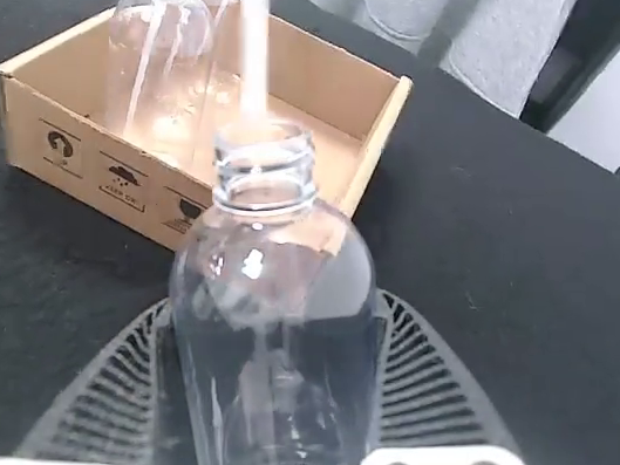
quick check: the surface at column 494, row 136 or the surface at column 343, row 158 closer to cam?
surface at column 343, row 158

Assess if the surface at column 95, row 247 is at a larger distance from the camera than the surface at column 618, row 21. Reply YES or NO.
NO

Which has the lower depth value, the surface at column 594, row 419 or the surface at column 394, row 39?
surface at column 594, row 419

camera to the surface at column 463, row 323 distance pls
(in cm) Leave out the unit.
26.5

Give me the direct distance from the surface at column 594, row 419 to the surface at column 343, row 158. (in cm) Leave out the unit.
18.0

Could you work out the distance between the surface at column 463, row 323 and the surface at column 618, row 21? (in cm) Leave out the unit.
132.2

